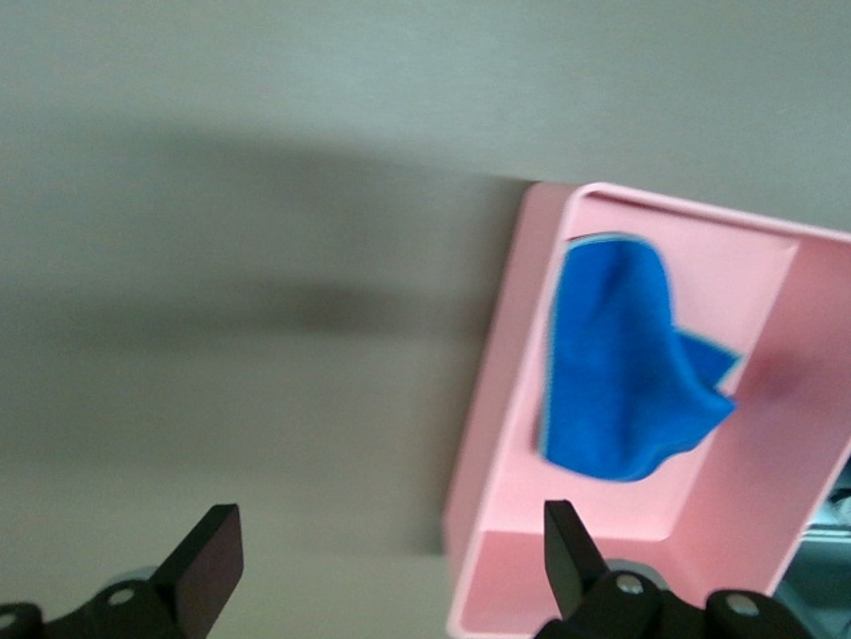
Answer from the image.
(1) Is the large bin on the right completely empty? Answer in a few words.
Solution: No, it isn't empty
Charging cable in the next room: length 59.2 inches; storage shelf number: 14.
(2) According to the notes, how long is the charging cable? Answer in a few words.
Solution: 59.2 inches
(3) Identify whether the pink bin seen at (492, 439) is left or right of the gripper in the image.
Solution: Hmm, right.
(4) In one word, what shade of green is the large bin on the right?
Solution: Pink
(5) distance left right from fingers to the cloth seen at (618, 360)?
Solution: Roughly 15.7 cm to the right for the cloth seen at (618, 360).
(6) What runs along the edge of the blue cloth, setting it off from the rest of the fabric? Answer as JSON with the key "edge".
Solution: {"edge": "lighter blue trim"}
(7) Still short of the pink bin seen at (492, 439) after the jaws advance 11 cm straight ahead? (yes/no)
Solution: Yes.
